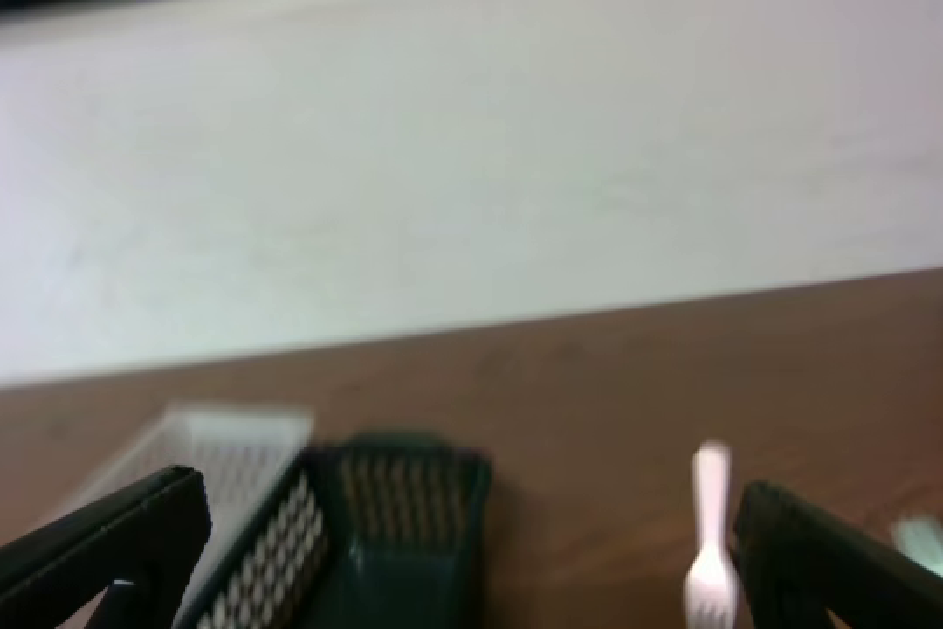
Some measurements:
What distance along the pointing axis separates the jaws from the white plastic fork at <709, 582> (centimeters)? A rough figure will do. 16 centimeters
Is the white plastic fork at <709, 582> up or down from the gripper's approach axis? down
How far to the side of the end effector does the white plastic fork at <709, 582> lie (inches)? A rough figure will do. right: 6 inches
